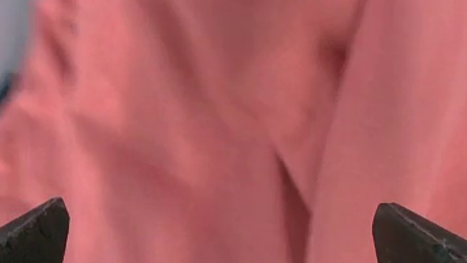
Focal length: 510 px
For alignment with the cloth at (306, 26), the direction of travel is right.
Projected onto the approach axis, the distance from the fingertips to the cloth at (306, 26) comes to 8.1cm.
